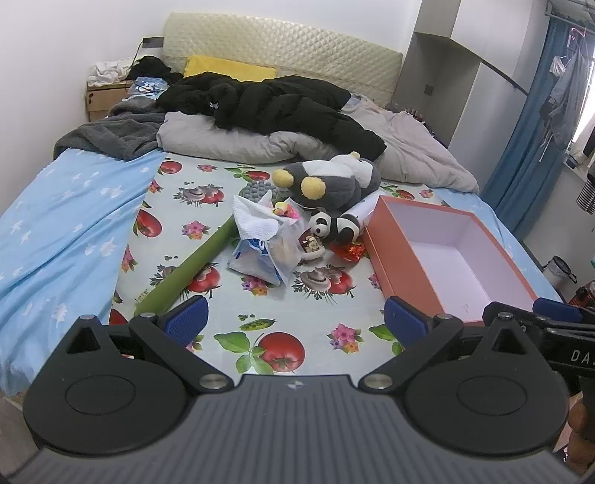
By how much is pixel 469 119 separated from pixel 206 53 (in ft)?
6.806

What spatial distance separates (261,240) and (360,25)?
209.4 centimetres

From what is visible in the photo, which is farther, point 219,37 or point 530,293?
point 219,37

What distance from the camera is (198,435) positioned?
1.60 inches

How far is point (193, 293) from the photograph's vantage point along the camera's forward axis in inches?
17.08

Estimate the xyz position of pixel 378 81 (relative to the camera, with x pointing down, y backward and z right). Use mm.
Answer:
(-1214, -1928, 655)

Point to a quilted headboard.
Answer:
(283, 48)

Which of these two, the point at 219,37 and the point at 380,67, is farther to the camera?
the point at 380,67

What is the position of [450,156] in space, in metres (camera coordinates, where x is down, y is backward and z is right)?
(-0.392, -1.231, 0.782)

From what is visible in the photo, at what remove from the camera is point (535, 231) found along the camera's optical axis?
187.0cm

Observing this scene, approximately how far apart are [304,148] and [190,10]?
1700 millimetres

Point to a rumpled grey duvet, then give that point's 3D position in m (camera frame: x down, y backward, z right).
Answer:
(237, 143), at (-0.276, -0.818, -0.183)

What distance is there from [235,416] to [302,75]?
2.164 metres

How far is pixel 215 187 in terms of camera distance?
27.04 inches

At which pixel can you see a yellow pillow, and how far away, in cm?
[226, 67], 161.3 cm

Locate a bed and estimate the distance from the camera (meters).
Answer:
(74, 231), 0.449 meters

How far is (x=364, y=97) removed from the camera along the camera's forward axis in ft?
4.691

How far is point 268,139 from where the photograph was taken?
851mm

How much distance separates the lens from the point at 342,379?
6.0cm

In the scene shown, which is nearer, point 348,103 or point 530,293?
point 530,293

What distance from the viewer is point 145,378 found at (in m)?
0.054
